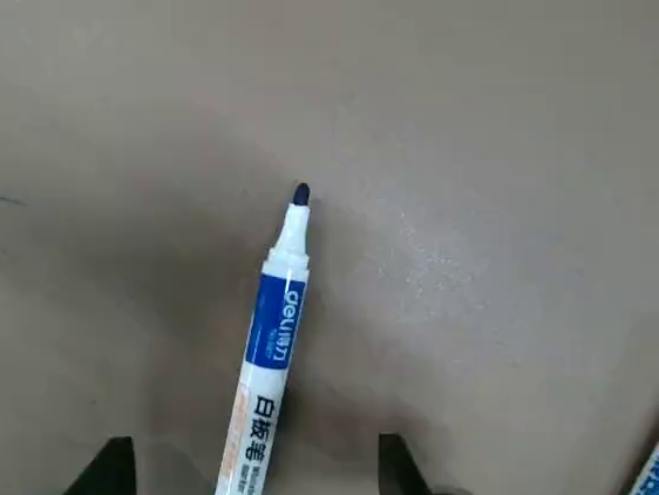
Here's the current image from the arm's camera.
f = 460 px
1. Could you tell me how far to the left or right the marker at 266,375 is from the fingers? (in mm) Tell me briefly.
About 3 mm to the right, I think.
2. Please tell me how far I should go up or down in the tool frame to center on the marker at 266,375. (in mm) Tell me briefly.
27 mm up.
